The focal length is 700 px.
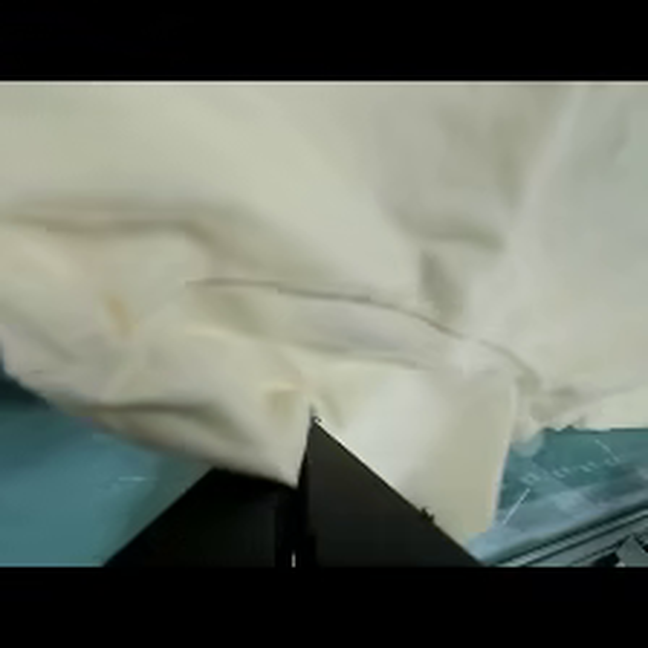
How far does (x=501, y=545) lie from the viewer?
37.3cm

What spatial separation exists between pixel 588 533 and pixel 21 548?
41.6 cm

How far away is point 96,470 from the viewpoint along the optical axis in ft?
0.51

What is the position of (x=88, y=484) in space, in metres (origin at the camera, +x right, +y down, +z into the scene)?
(-0.048, 0.033, 0.155)

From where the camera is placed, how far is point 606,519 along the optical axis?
0.48 metres

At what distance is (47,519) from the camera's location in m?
0.15

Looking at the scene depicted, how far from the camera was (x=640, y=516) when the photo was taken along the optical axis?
0.53 metres

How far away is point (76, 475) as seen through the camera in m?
0.15

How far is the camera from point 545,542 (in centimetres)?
42.2

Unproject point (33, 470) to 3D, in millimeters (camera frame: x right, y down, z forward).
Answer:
(-56, 28, 144)

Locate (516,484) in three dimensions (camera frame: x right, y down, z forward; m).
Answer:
(0.102, 0.071, 0.331)

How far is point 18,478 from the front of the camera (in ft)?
0.47

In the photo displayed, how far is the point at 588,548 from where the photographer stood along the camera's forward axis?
1.618 feet
